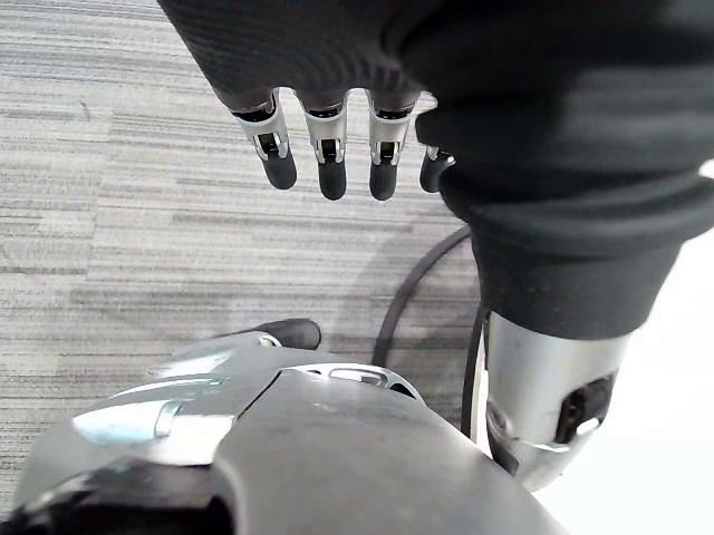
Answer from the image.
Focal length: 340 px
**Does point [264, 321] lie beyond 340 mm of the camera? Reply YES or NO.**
YES

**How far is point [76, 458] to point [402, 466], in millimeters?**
Approximately 114 mm

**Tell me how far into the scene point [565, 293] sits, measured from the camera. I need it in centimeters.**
Approximately 6 cm

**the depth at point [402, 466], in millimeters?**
Approximately 93 mm

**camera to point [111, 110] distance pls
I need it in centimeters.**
Approximately 58 cm

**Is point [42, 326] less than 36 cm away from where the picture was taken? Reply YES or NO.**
NO

